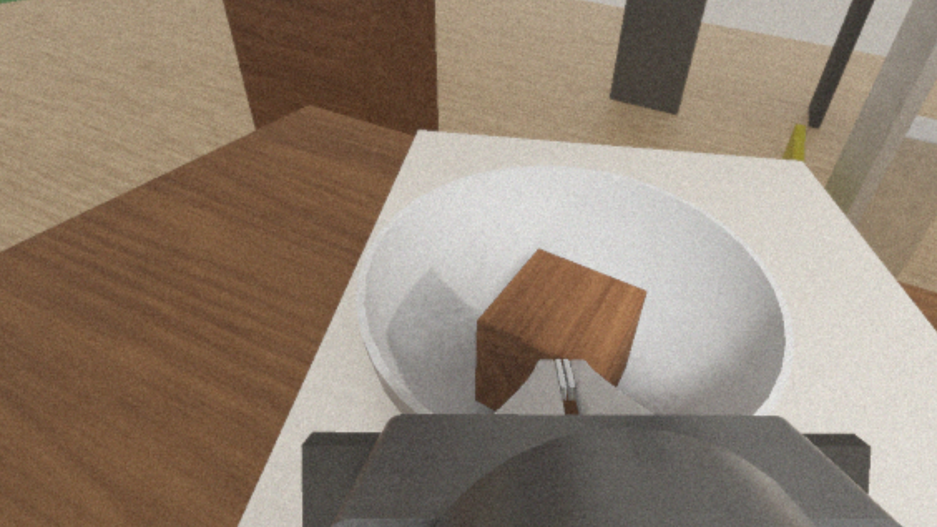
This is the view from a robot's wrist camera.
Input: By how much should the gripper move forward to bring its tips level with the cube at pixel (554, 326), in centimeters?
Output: Approx. 4.9 centimeters.
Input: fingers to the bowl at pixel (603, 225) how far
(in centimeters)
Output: It's 14.9 centimeters.
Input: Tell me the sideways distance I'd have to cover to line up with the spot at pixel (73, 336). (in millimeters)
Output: Approximately 235 millimeters left.
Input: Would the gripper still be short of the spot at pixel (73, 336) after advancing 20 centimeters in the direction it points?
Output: No
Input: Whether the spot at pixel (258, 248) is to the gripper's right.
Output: No
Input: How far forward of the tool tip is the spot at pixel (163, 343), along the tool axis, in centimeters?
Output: Approx. 10.5 centimeters.
